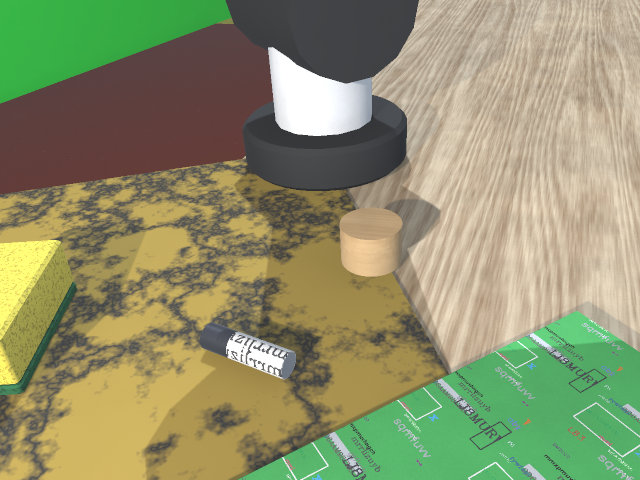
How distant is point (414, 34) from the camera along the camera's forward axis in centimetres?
83.7

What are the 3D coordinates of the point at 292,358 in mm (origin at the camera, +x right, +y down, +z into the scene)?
(-13, 58, 292)

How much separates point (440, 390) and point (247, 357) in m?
0.09

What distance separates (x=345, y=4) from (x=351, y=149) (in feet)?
0.33

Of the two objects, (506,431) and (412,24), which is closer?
(506,431)

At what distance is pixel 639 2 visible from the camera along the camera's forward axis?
3.010 feet

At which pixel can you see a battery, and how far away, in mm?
(248, 350), 293 mm

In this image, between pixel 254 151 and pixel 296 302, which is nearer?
pixel 296 302

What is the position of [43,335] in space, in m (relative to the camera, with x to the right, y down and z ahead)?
(-0.148, 0.051, 0.318)

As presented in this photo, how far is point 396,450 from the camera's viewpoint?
242 millimetres

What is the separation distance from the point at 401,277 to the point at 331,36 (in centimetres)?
16.8

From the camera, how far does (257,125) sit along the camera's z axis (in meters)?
0.48

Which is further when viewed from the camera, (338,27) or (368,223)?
(338,27)

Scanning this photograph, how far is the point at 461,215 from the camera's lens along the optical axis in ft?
1.37

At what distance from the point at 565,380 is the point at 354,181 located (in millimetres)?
227

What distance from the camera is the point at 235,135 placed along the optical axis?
9.898 feet

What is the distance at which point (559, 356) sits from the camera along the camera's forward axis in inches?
11.06

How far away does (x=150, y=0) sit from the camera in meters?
4.49
